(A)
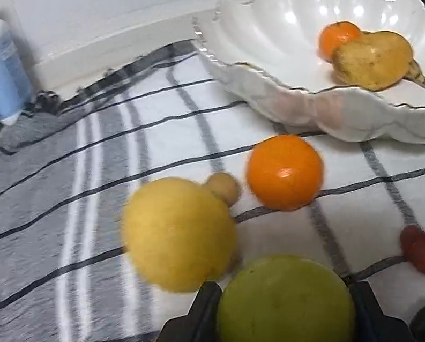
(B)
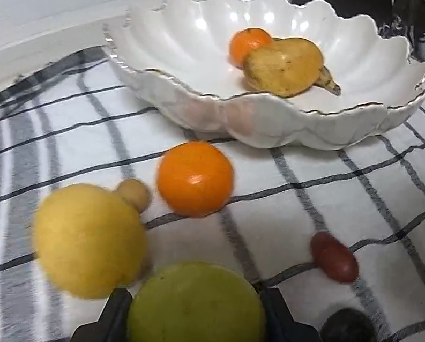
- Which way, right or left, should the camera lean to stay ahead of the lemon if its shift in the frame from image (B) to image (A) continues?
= right
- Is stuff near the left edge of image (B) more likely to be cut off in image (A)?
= no
